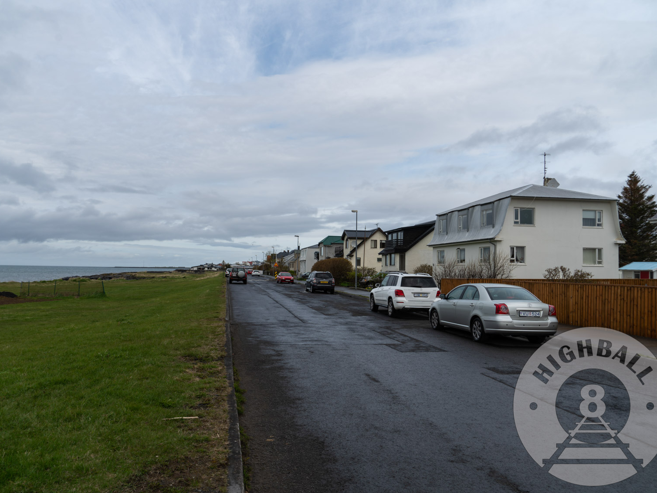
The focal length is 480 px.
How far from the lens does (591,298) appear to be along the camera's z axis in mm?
15514

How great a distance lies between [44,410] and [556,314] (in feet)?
51.6

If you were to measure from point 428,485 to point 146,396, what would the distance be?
12.1ft

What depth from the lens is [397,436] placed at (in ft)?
17.5

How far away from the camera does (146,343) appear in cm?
1010

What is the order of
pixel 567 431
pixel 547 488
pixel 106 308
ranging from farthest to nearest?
pixel 106 308 → pixel 567 431 → pixel 547 488

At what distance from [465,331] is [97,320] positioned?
13.2m

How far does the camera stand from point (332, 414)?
6.16 m

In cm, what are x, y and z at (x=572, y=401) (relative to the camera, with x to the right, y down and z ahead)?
(348, 221, 698)

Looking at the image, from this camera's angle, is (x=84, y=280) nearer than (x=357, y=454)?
No

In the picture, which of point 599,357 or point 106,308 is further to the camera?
point 106,308

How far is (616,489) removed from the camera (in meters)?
4.17

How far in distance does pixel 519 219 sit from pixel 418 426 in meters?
31.8

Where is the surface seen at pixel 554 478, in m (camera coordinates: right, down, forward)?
(2.01, 2.07, 4.34)

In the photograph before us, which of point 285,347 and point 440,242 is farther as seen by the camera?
point 440,242

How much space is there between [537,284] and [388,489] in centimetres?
1579

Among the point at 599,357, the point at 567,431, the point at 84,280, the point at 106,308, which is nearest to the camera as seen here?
the point at 567,431

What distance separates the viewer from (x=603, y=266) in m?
35.7

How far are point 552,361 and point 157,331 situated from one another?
9.47 metres

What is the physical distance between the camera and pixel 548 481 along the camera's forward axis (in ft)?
14.0

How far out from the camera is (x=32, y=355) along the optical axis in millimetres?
9118

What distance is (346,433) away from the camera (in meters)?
5.43

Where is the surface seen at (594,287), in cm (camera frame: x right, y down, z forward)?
(833, 128, 1537)
